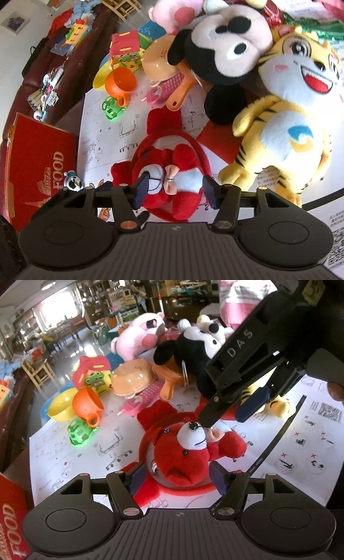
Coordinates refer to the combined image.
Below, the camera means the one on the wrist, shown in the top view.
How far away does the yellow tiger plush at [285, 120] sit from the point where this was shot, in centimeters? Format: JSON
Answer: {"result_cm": 11.5}
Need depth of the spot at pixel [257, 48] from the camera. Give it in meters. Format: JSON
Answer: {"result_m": 0.133}
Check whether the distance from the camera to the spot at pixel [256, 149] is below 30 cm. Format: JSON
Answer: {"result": true}
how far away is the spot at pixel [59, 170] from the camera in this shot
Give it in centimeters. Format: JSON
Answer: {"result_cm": 38.9}
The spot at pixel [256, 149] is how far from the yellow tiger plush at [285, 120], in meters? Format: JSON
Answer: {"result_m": 0.038}
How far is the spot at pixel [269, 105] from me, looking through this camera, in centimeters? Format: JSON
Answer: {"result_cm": 13.8}
